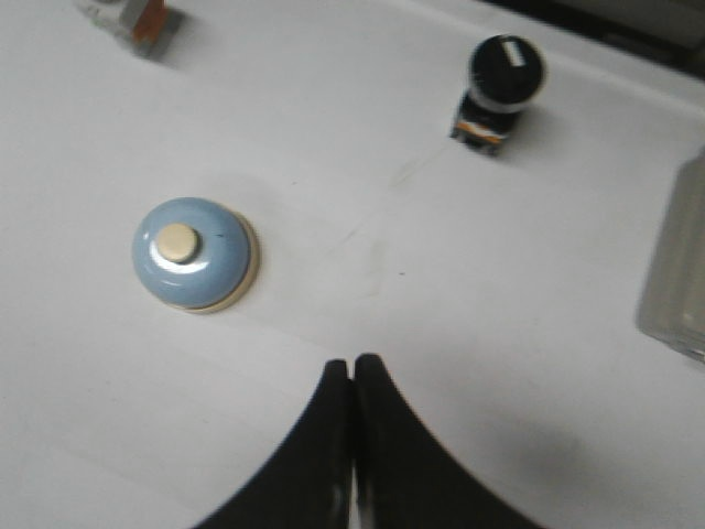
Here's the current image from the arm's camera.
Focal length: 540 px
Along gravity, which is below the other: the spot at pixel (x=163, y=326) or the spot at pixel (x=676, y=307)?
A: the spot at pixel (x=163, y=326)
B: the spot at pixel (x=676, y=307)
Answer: A
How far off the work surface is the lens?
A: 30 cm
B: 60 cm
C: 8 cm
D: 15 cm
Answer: A
